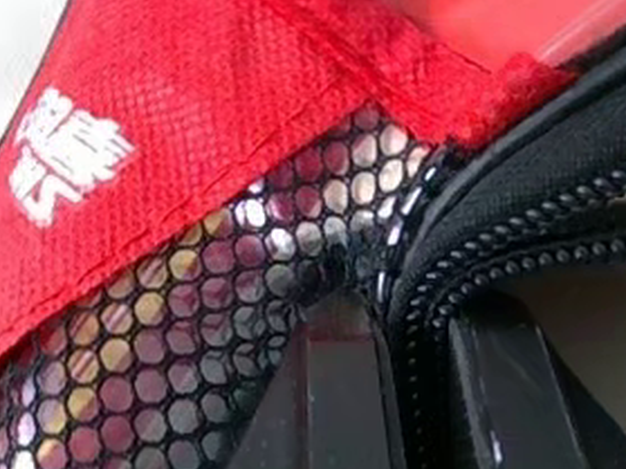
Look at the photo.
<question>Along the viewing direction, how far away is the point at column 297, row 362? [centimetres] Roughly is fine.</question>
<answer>Somewhere near 8 centimetres.</answer>
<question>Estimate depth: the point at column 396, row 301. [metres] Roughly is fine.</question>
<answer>Its depth is about 0.08 metres.</answer>
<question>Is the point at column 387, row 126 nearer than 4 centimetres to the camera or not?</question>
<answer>no</answer>
